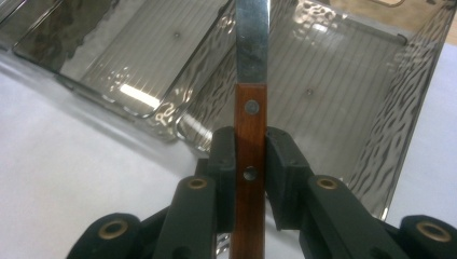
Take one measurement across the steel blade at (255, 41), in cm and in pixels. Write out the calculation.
Real size ≈ 1.2 cm
Edge pixels: (236, 41), (267, 41)
Size in the image = 267 - 236 = 31 px
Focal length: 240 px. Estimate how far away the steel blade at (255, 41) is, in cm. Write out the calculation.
Distance = focal length * real size / size in the image = 240 * 1.2 / 31 = 9.3 cm
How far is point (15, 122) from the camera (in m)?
0.270
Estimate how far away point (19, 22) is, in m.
0.232
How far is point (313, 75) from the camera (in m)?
0.272
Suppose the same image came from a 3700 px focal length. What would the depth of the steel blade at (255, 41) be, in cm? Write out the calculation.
Distance = focal length * real size / size in the image = 3700 * 1.2 / 31 = 143.2 cm
